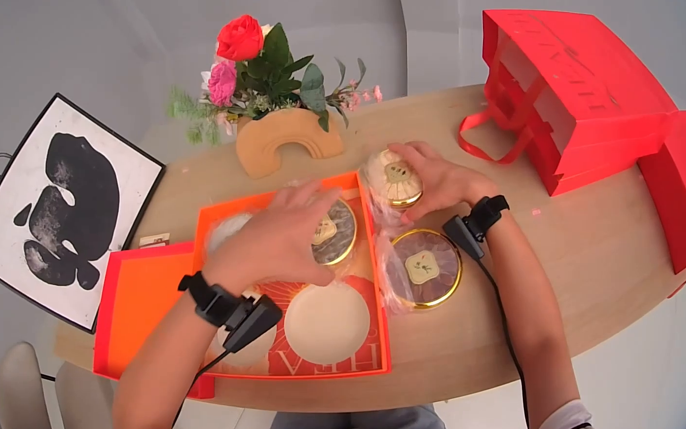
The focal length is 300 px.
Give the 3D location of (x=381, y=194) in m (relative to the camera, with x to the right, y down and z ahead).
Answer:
(0.060, -0.030, 0.468)

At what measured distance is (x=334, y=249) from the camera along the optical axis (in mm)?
412

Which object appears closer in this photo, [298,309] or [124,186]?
[298,309]

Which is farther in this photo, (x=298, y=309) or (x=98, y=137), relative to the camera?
(x=98, y=137)

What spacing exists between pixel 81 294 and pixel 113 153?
36.3 centimetres

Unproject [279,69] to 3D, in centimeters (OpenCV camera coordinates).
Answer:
(-8.4, -20.4, 37.9)

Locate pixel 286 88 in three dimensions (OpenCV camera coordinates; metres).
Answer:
(-0.082, -0.191, 0.417)

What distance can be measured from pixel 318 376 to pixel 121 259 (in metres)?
0.51

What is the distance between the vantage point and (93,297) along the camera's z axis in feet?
1.63

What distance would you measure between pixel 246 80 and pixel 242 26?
0.532 feet

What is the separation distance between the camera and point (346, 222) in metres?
0.43

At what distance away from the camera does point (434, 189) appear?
0.42 m

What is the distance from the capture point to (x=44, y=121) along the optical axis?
0.42 meters

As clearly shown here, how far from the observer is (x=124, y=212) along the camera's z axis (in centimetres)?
59.5

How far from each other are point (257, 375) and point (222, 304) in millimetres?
185

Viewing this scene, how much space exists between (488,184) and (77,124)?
880 mm

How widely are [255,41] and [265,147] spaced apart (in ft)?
0.88

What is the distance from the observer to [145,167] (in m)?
0.64

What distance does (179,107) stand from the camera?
446 millimetres

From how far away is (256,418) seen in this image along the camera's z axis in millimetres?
1035
